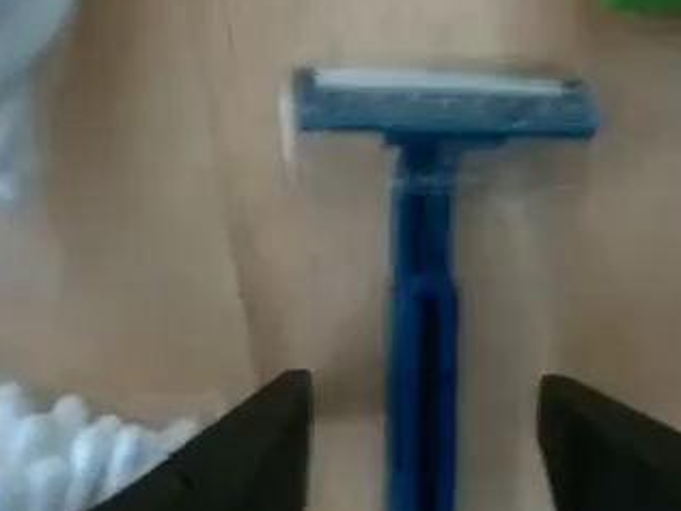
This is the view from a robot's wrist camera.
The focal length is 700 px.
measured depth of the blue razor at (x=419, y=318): 4.2 inches
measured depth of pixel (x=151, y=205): 4.4 inches
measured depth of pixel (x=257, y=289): 4.4 inches
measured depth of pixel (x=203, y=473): 2.8 inches
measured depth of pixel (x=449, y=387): 4.2 inches
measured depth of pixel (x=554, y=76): 4.2 inches
